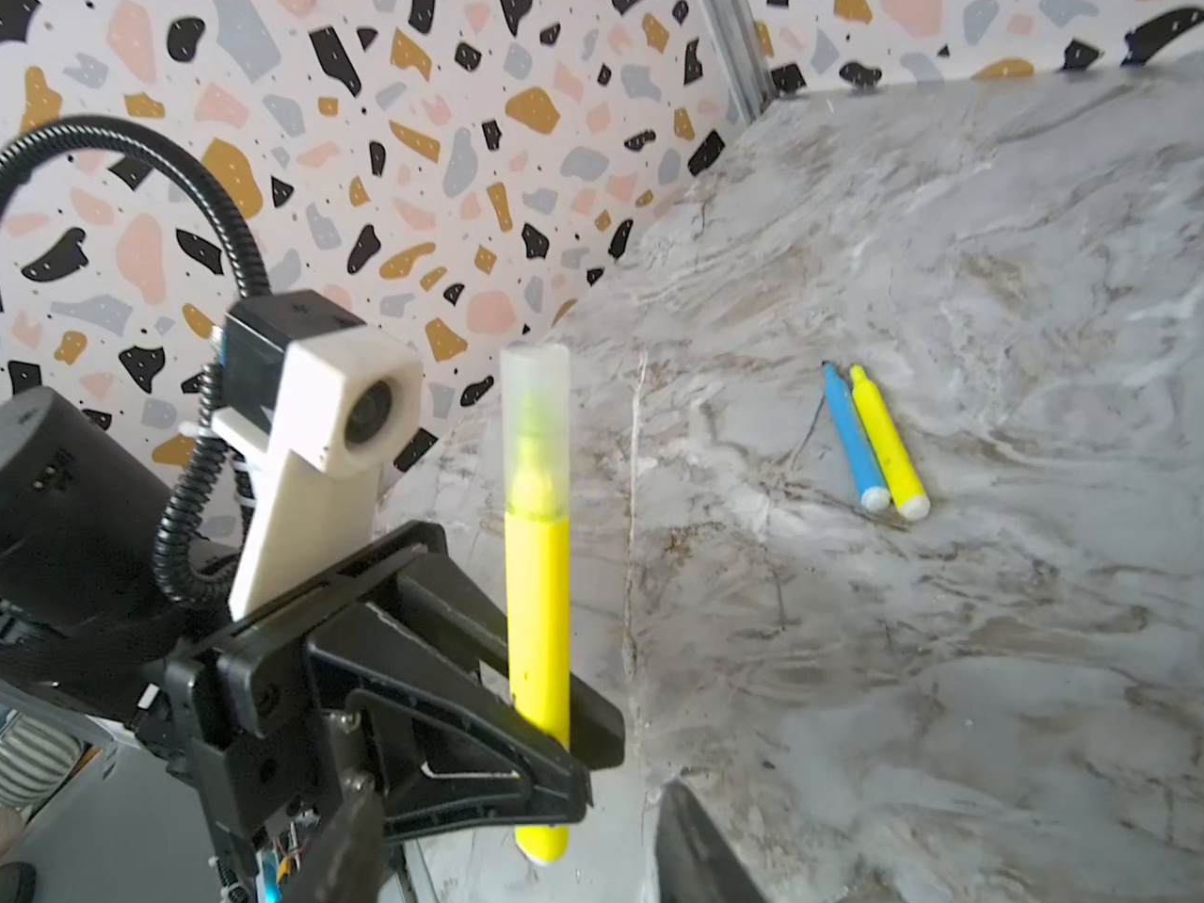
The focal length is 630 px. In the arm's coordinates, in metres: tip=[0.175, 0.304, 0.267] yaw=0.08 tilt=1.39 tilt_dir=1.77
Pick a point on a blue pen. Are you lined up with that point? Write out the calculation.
Blue pen: at (874, 495)
Where the gripper would land, going straight down: below the picture
Gap right in the picture ≈ 0.096 m
Gap up in the picture ≈ 0.222 m
Picture right, in the arm's axes = (cos(yaw), sin(yaw)) = (cos(0.08), sin(0.08)) = (0.997, 0.080)
Picture up, in the arm's axes = (-sin(yaw), cos(yaw)) = (-0.080, 0.997)
Move = gap right * picture right + gap up * picture up = 0.096 * (0.997, 0.080) + 0.222 * (-0.080, 0.997) = (0.078, 0.229) m
Target = tip + move = (0.175, 0.304) + (0.078, 0.229) = (0.253, 0.533) m
Distance to move = sqrt(0.078^2 + 0.229^2) = 0.242 m
Lined up (within 0.02 m)? 0.242 >= 0.02, so no
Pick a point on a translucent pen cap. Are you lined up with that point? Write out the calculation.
Translucent pen cap: at (535, 365)
Where the gripper would land, going straight down: below the picture
Gap right in the picture ≈ 0.019 m
Gap up in the picture ≈ 0.074 m
Picture right, in the arm's axes = (cos(yaw), sin(yaw)) = (cos(0.08), sin(0.08)) = (0.997, 0.080)
Picture up, in the arm's axes = (-sin(yaw), cos(yaw)) = (-0.080, 0.997)
Move = gap right * picture right + gap up * picture up = 0.019 * (0.997, 0.080) + 0.074 * (-0.080, 0.997) = (0.013, 0.075) m
Target = tip + move = (0.175, 0.304) + (0.013, 0.075) = (0.188, 0.379) m
Distance to move = sqrt(0.013^2 + 0.075^2) = 0.076 m
Lined up (within 0.02 m)? 0.076 >= 0.02, so no
